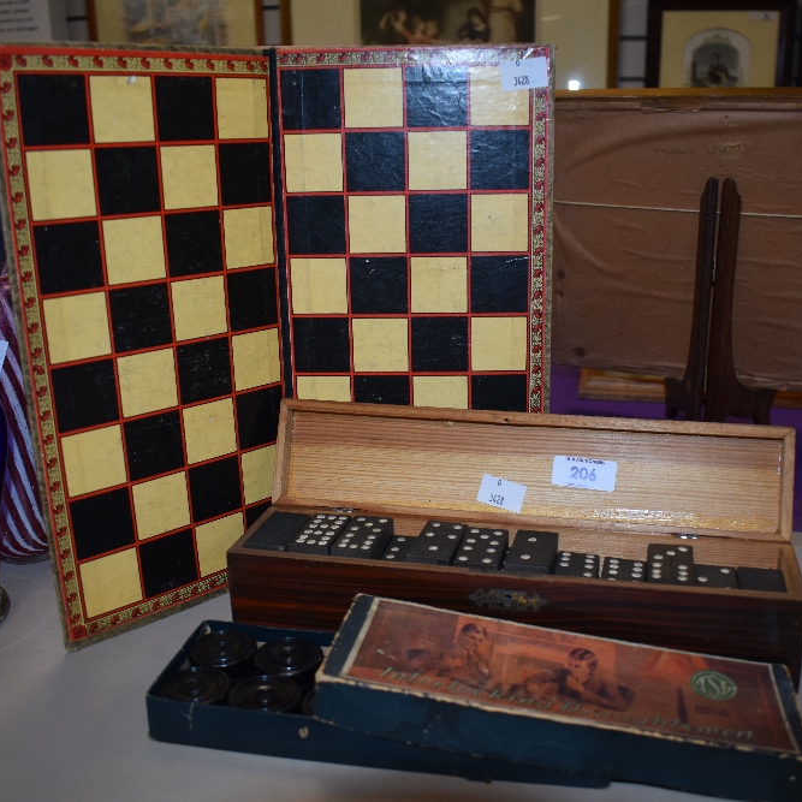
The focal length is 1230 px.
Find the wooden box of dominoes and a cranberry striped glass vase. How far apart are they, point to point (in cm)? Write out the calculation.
Wooden box of dominoes: pixel (530, 524), depth ≈ 59.2 cm
Cranberry striped glass vase: pixel (21, 474), depth ≈ 63.4 cm
Offset in the image plane ≈ 26.0 cm
Depth offset = 63.4 - 59.2 = 4.2 cm
Total distance = √(offset in the image plane² + depth offset²) = √(26.0² + 4.2²) = 26.3 cm
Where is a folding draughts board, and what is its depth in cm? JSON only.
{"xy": [251, 275], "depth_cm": 60.9}
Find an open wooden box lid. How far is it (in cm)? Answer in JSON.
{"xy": [526, 457], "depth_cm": 60.2}
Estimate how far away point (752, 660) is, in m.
0.524
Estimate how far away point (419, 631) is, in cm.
51.7
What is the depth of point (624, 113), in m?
0.739
